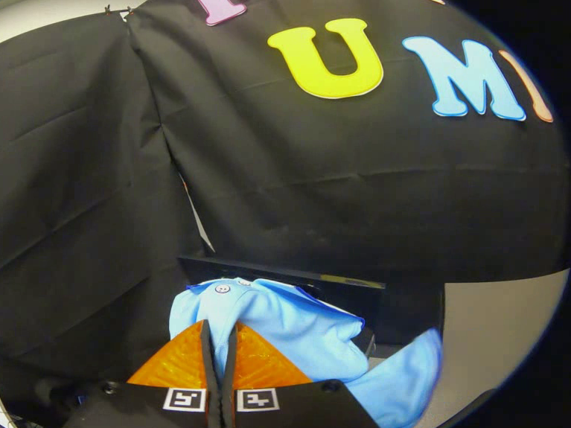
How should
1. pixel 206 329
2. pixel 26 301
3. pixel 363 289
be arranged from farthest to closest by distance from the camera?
pixel 26 301 > pixel 363 289 > pixel 206 329

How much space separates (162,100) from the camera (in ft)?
2.422

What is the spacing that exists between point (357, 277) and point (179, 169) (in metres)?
0.847

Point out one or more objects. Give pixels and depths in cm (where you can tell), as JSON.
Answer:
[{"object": "dark flat-edged panel", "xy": [292, 277], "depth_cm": 31.3}, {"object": "light blue cotton shirt", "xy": [307, 330]}]

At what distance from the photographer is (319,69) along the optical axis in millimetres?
650

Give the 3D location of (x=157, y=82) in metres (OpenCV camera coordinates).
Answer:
(-0.440, -0.593, 0.707)

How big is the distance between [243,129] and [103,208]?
575 millimetres

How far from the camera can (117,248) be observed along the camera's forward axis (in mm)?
696

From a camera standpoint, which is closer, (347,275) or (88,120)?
(88,120)

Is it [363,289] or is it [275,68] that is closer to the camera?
[363,289]

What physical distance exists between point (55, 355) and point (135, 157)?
95.8cm

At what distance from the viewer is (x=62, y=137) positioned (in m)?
0.516

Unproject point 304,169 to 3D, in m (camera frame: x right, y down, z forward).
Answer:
(0.070, -0.171, 0.814)

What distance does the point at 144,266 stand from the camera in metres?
0.773

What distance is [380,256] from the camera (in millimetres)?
868

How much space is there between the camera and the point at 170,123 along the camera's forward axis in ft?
2.544

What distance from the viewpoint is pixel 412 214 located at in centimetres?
76.5

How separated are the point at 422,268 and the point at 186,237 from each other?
941mm
